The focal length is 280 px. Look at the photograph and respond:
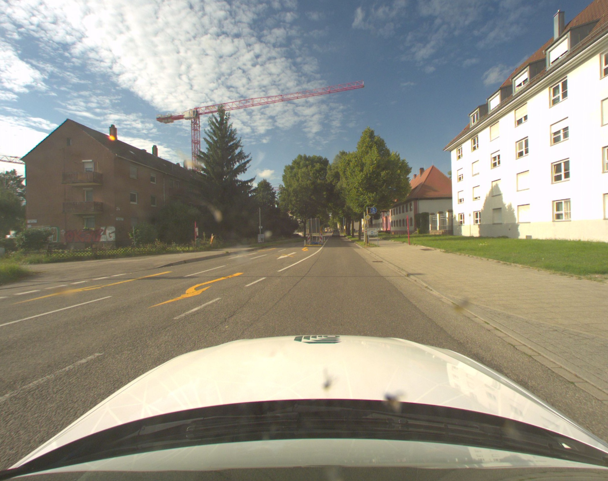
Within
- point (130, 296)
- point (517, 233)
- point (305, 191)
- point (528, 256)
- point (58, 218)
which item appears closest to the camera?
point (130, 296)

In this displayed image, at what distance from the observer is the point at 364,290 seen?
23.9 feet

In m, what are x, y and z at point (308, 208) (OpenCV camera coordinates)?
(0.88, -5.62, 48.46)

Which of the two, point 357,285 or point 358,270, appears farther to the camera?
point 358,270

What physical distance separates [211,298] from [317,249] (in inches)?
681

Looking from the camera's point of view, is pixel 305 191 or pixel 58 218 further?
pixel 305 191

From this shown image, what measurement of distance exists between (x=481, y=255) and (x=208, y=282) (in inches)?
474

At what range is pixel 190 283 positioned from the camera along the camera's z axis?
861 cm

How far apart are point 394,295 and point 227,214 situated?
3208 cm

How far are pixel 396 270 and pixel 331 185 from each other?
1880 inches

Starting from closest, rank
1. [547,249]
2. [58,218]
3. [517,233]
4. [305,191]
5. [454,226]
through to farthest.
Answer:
1. [547,249]
2. [517,233]
3. [58,218]
4. [454,226]
5. [305,191]

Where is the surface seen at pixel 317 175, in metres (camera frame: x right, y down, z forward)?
(2.45, -11.30, 48.56)

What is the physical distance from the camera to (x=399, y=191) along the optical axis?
2475 cm

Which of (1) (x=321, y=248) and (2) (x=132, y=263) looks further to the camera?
(1) (x=321, y=248)

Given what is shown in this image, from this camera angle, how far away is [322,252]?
2044 centimetres

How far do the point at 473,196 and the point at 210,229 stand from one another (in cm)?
3236

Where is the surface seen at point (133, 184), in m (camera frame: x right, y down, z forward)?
(-18.37, -5.96, 30.63)

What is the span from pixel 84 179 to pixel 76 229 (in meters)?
5.26

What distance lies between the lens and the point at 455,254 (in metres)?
14.8

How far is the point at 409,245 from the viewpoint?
78.4 feet

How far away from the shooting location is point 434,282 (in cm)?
800

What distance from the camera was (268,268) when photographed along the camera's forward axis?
12.0m

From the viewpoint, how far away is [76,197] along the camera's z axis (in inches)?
1114
